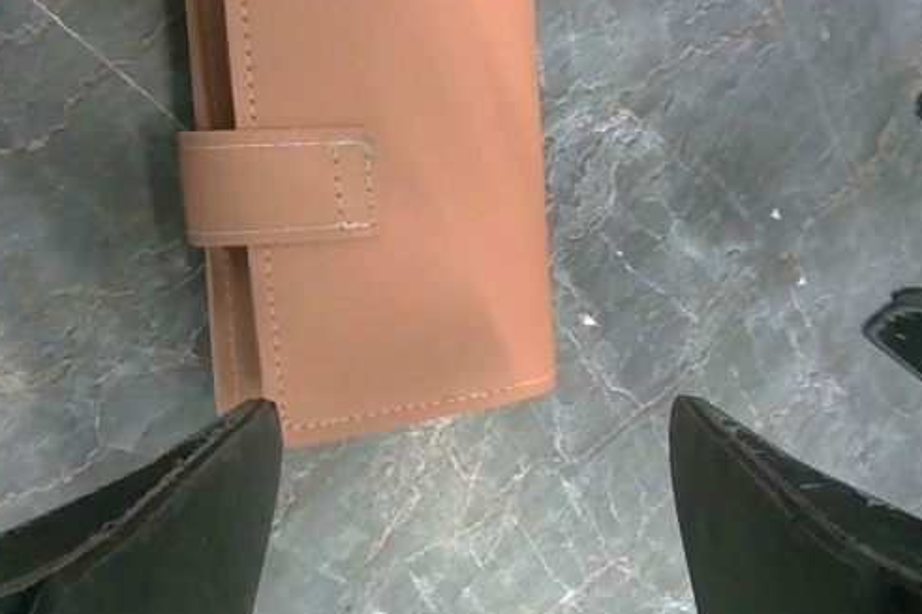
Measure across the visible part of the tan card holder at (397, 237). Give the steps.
Physical size ≈ 7.7 cm
Opposite edges: (182, 178), (542, 156)
Size in pixels = √((542 − 182)² + (178 − 156)²) = 361 px
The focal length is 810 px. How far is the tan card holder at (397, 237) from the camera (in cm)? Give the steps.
Distance from the camera = focal length × physical size / size in pixels = 810 × 7.7 / 361 = 17.3 cm
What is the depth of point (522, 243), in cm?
18.4
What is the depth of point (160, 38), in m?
0.166
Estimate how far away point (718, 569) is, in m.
0.113
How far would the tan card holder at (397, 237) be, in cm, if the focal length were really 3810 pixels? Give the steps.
Distance from the camera = focal length × physical size / size in pixels = 3810 × 7.7 / 361 = 81.3 cm
